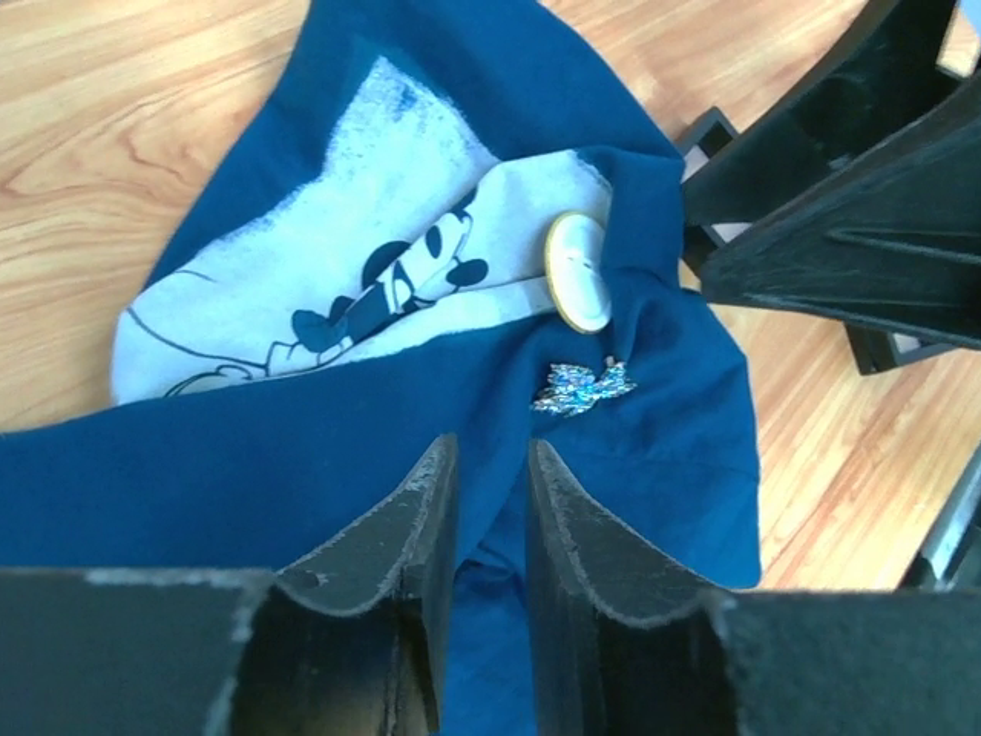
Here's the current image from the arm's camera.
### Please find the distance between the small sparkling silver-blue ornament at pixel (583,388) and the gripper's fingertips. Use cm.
10.1 cm

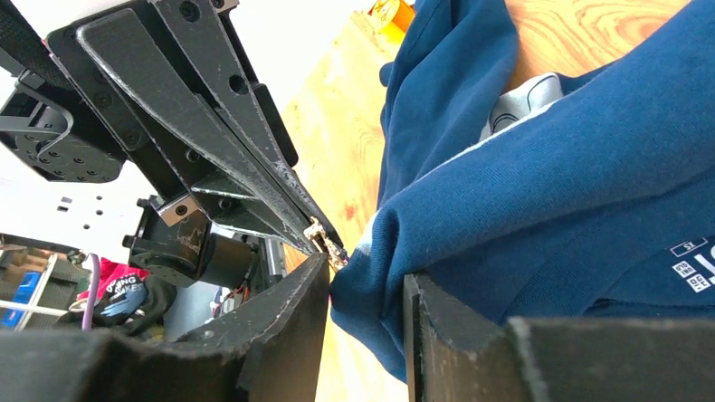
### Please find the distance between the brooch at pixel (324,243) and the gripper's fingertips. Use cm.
1.8 cm

